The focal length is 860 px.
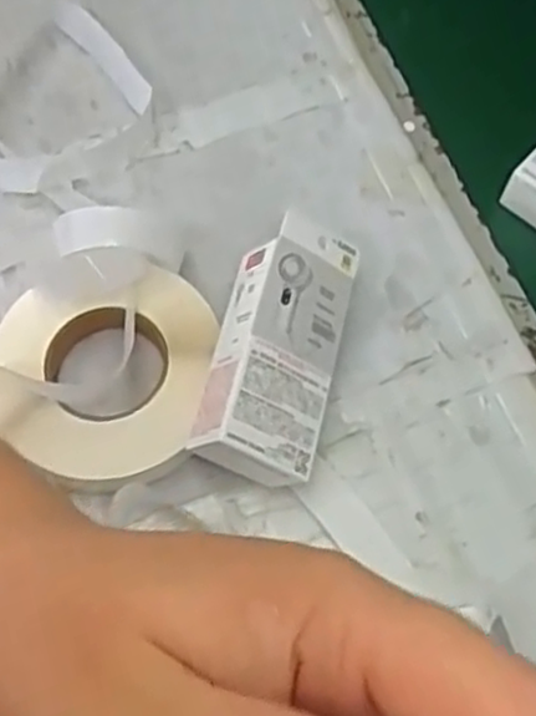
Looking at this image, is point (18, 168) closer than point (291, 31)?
Yes

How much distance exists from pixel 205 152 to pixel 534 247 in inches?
10.67

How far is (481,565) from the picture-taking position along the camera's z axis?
0.564 m

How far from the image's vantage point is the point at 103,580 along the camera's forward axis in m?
0.166

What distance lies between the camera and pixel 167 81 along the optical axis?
711 mm

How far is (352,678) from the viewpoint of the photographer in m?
0.153

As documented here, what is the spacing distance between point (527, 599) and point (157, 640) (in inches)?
17.82

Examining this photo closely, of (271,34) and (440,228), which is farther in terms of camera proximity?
(271,34)

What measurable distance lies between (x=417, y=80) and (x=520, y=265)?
191 mm

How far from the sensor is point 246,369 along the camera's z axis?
0.541m

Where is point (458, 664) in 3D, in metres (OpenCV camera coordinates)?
(0.032, 0.052, 0.151)

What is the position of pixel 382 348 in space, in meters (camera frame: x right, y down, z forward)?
(0.081, -0.008, 0.617)

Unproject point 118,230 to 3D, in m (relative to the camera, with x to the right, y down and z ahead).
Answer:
(-0.101, -0.086, 0.577)

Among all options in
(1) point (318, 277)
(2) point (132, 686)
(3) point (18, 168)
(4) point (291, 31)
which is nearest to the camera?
(2) point (132, 686)

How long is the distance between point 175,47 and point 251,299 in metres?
0.293

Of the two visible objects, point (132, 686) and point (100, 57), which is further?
point (100, 57)

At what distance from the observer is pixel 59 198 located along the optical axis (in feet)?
2.143

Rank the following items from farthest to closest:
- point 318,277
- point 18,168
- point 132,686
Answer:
point 18,168 > point 318,277 > point 132,686

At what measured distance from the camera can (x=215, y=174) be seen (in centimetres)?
67.3

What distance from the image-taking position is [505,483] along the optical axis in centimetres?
58.5

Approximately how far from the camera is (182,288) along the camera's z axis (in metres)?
0.611

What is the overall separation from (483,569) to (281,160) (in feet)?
1.125

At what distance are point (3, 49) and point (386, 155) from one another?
0.346m
